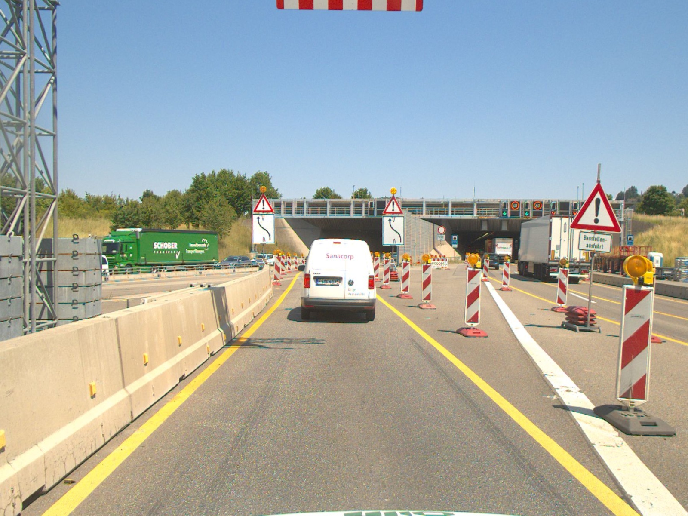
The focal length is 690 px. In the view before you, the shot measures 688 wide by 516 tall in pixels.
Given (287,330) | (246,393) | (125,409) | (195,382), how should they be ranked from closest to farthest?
(125,409) → (246,393) → (195,382) → (287,330)

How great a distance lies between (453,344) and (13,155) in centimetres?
733

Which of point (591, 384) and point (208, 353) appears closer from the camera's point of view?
point (591, 384)

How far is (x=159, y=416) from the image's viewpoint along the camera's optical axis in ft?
21.2

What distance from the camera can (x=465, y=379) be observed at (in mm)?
8590

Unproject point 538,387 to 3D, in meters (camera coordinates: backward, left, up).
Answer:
(-8.16, -2.30, -1.46)

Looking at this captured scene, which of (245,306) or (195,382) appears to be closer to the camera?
(195,382)

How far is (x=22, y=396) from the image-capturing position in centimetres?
421

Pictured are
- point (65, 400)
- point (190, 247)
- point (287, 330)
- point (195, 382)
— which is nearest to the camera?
point (65, 400)

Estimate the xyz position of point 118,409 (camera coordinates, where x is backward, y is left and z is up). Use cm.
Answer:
(-578, 185, -119)

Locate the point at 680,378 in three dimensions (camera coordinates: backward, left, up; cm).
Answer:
(-907, -444, -151)

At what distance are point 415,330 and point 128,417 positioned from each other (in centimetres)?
870

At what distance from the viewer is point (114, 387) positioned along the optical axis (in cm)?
590

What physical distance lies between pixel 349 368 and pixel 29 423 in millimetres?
5473

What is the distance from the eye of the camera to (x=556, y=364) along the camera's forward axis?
9.87 m

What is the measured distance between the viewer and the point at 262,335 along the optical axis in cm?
1287

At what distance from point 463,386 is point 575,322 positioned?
8295mm

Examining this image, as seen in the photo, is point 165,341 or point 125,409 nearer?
point 125,409

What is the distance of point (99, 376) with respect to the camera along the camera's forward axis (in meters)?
5.58

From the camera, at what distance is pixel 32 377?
4399mm

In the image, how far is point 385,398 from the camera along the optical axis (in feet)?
24.2

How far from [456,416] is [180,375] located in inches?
128

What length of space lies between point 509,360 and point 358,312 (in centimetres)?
632
